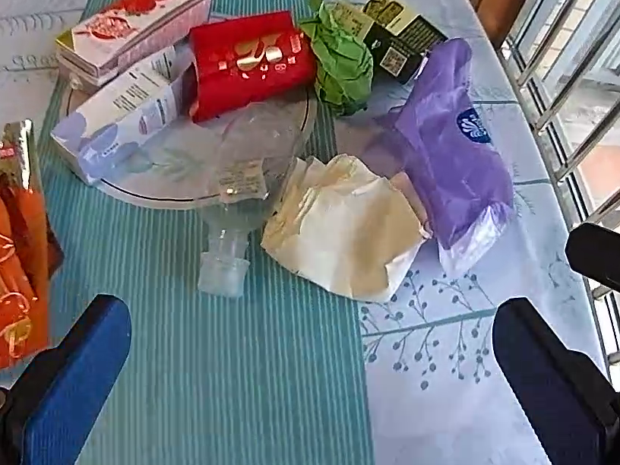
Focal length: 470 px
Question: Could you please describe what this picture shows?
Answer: Assorted boxes, crumpled wrappers and a clear plastic bottle-like item lie on a patterned cloth, with dark gripper fingers at the edges of the view.

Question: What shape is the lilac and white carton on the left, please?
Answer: A rectangular box

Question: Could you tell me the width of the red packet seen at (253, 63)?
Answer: Approximately 8.9 centimetres.

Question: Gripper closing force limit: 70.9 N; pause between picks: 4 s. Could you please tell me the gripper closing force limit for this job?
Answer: The gripper closing force limit is 70.9 N.

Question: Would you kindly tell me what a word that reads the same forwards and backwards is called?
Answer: A word that reads the same forwards and backwards is called a palindrome.

